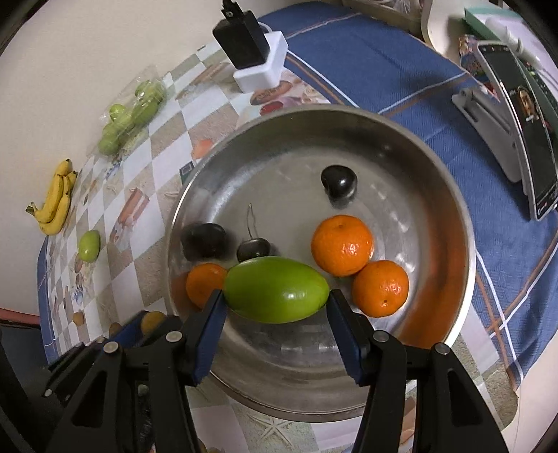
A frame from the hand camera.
What's the depth of the metal bowl at column 452, row 213 in this frame?
=> approx. 4.4 inches
How much distance separates the camera from the steel bowl at column 438, row 192?
=> approx. 4.8 inches
Need to know how much deeper pixel column 202, row 181 is than the green fruit at column 276, row 294.
=> approx. 3.3 inches
